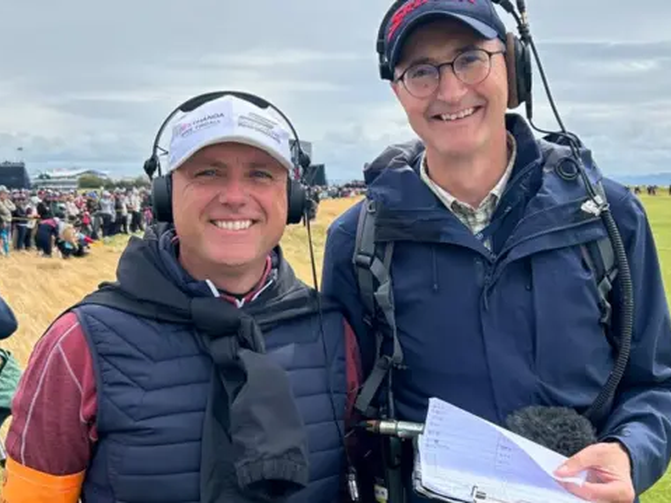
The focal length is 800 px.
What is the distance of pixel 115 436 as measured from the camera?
8.30 feet

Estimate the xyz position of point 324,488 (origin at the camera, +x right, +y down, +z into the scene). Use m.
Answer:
(-0.04, 0.82, 2.78)

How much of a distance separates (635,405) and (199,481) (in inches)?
59.6

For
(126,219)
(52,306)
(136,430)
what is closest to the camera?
(136,430)

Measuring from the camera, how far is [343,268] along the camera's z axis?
10.4ft

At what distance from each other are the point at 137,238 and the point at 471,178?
1.21m

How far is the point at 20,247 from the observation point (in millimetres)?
26674

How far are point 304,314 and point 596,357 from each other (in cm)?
105

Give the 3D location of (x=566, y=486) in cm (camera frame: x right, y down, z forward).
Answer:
(70, 71, 241)

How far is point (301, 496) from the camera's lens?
271 centimetres

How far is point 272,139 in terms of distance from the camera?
266cm

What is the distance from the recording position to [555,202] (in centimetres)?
276

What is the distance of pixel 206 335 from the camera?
8.59 ft

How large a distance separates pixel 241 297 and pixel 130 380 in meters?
0.47

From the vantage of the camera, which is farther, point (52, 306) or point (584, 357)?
point (52, 306)

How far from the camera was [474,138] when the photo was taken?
9.41 feet

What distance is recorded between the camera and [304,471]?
2515mm

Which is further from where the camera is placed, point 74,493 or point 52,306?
point 52,306

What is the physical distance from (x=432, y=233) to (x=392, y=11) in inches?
33.5

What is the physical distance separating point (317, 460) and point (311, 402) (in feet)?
0.64

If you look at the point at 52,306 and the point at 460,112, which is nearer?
the point at 460,112

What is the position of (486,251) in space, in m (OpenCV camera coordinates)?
(0.53, 0.00, 2.82)

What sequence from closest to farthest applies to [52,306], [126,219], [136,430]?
[136,430], [52,306], [126,219]
